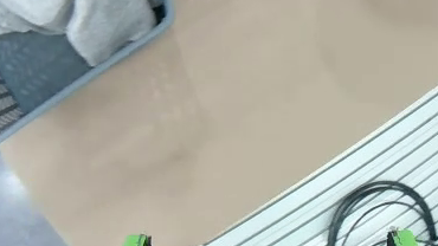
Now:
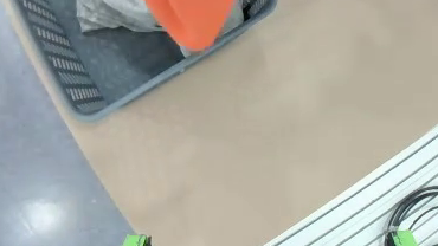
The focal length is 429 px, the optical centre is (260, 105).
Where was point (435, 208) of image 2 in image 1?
[382, 204]
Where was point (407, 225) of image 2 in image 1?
[352, 220]
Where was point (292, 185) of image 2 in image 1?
[215, 192]
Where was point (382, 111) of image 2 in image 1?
[315, 115]
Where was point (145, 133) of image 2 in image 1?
[62, 139]
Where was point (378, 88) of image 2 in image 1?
[310, 90]
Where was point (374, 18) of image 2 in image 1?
[309, 12]
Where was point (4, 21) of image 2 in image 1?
out of view
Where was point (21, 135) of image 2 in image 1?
out of view
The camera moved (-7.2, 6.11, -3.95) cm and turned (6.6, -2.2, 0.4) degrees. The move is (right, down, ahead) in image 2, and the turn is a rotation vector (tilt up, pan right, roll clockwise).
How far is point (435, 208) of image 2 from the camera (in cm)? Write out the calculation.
Match in image 1: (382, 204)
Lens distortion: too large to triangulate
Depth ≈ 69.1 cm
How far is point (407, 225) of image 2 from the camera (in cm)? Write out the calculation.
Match in image 1: (352, 220)
Lens distortion: too large to triangulate
Depth ≈ 68.3 cm
